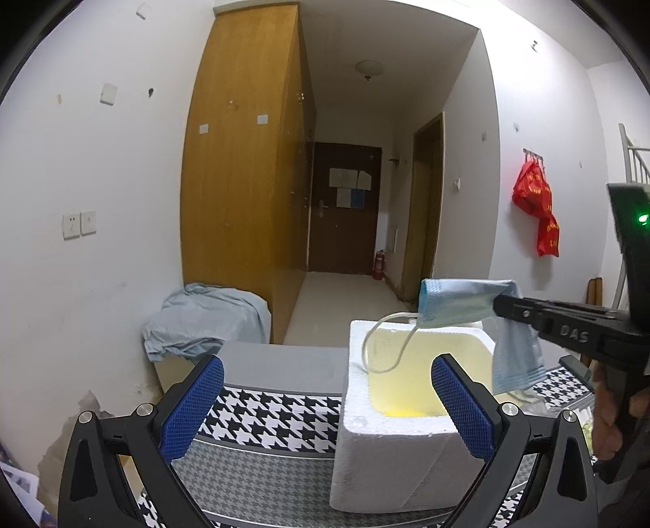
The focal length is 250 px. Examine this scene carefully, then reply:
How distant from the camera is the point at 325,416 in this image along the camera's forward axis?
344 mm

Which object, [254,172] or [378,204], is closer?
[254,172]

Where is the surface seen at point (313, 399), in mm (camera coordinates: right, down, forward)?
(-21, 191, 378)

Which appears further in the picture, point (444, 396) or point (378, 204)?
point (378, 204)

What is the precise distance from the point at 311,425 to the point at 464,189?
1.799 metres

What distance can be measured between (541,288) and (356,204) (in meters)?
2.917

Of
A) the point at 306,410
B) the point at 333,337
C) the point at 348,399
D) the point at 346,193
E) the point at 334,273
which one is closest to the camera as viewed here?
the point at 348,399

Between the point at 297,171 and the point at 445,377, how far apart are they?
7.211 feet

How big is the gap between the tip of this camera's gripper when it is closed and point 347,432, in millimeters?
64

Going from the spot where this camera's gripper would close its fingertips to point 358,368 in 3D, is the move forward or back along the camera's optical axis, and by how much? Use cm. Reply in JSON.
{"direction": "forward", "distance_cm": 7.8}

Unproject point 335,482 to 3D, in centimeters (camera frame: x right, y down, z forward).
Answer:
(0.7, 17.4, 16.7)

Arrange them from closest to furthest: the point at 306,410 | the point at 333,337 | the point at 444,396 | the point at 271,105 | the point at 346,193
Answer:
the point at 444,396, the point at 306,410, the point at 271,105, the point at 333,337, the point at 346,193

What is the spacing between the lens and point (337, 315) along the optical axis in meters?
2.475

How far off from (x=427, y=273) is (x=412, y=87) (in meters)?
2.127

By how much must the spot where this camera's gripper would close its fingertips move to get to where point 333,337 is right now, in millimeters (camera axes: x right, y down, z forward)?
(54, 424, 1924)

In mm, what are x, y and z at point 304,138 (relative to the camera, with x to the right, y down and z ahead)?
(-234, -1507, 2297)

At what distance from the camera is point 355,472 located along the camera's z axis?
0.497 ft

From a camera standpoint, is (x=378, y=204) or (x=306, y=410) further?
(x=378, y=204)

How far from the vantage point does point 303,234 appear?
119.50 inches

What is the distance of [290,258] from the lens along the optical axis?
82.57 inches

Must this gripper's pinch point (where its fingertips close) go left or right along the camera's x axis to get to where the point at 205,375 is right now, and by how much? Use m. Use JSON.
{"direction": "left", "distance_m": 0.050}

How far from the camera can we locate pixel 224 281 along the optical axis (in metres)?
1.399

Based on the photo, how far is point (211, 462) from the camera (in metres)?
0.232

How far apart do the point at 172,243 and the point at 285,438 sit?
52.27 inches

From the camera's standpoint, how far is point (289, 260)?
2044 millimetres

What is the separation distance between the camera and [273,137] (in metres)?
1.159

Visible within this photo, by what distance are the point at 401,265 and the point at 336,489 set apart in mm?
3010
